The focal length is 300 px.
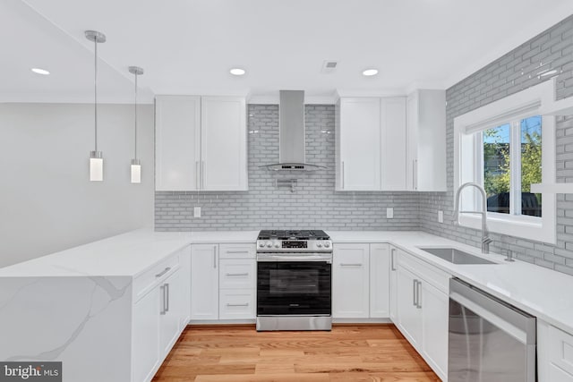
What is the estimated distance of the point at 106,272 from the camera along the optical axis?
185 centimetres

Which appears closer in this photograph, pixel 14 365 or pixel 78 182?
pixel 14 365

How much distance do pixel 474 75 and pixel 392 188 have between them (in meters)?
1.34

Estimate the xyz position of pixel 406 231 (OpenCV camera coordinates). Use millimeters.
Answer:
(1497, 505, 3805)

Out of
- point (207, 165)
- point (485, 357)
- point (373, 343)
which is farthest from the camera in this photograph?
point (207, 165)

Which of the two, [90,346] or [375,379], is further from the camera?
[375,379]

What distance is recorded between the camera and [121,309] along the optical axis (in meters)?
1.79

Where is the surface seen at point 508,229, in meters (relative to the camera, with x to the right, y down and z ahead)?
(1.66, 0.29, 2.27)

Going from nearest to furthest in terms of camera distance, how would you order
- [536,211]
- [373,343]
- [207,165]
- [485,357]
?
1. [485,357]
2. [536,211]
3. [373,343]
4. [207,165]

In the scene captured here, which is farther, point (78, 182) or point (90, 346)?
point (78, 182)

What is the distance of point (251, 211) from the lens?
3793 mm

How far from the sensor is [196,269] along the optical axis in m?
3.12

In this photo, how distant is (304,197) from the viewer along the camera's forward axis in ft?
12.6

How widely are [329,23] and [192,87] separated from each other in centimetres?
183

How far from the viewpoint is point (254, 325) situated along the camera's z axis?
324 cm

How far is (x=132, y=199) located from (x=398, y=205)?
333 cm

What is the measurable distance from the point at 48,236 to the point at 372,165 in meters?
4.00

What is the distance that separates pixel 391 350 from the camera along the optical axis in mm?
2758

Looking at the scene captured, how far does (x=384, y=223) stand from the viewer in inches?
151

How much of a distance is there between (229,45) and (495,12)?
1.82 metres

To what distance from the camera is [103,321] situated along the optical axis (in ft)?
5.84

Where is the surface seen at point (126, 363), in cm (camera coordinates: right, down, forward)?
(-94, 101, 178)

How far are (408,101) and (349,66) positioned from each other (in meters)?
1.04
